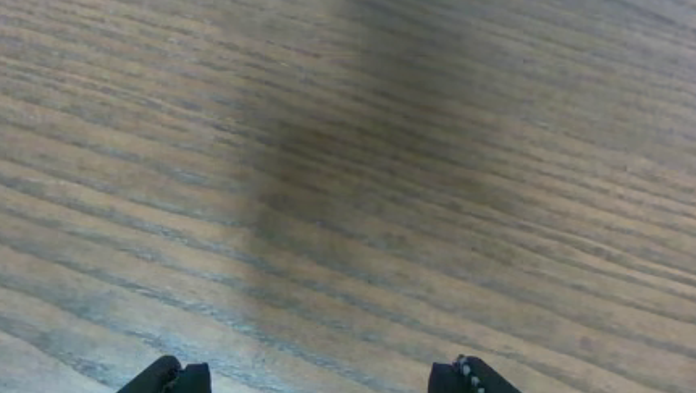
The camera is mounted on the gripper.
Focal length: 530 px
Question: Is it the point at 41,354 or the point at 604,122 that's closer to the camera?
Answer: the point at 41,354

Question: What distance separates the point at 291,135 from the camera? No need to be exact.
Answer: about 194mm

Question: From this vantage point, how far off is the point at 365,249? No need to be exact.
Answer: about 191mm

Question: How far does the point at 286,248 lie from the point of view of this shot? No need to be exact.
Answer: about 187mm

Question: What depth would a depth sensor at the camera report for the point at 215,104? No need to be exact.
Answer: about 191mm

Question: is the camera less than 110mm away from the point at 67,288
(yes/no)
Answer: no

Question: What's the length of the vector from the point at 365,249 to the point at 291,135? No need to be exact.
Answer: about 50mm

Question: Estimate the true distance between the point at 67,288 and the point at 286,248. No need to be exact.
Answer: about 77mm

